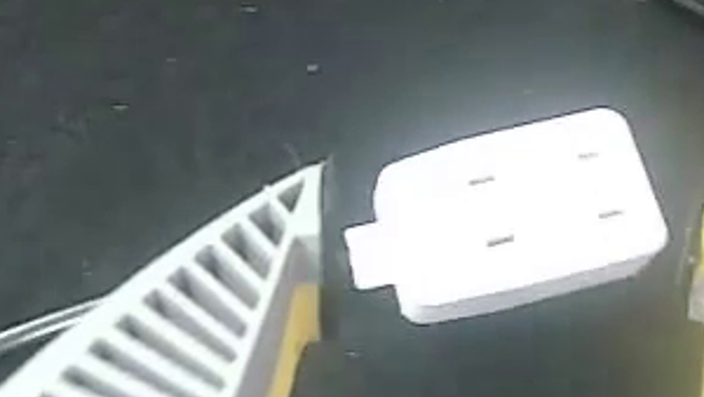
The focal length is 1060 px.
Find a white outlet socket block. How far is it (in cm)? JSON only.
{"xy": [529, 212], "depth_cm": 20.1}
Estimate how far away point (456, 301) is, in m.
0.193
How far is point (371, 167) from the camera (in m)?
0.222
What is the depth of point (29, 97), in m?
0.222
